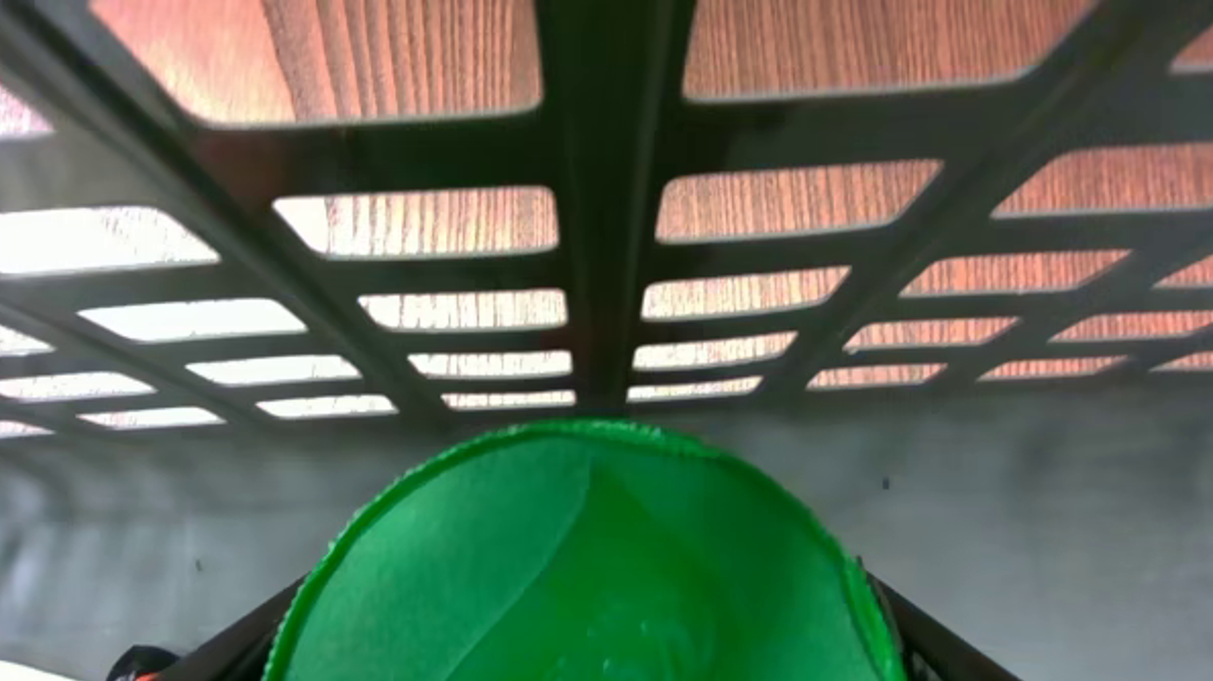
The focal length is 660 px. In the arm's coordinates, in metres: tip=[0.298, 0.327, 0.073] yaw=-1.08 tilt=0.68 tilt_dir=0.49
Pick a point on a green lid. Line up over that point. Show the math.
Green lid: pixel (586, 584)
Going straight down, the gripper lands at: (583, 602)
Offset right in the image: about 0.001 m
Offset up in the image: about 0.005 m
Image right, in the arm's axes = (cos(yaw), sin(yaw)) = (cos(-1.08), sin(-1.08)) = (0.471, -0.882)
Image up, in the arm's axes = (-sin(yaw), cos(yaw)) = (0.882, 0.471)
Move = offset right * image right + offset up * image up = 0.001 * (0.471, -0.882) + 0.005 * (0.882, 0.471) = (0.005, 0.001) m
Goal = tip + move = (0.298, 0.327) + (0.005, 0.001) = (0.303, 0.328) m
Distance to move = sqrt(0.005^2 + 0.001^2) = 0.005 m
Lined up before the move (within 0.02 m)? 0.005 < 0.02, so yes
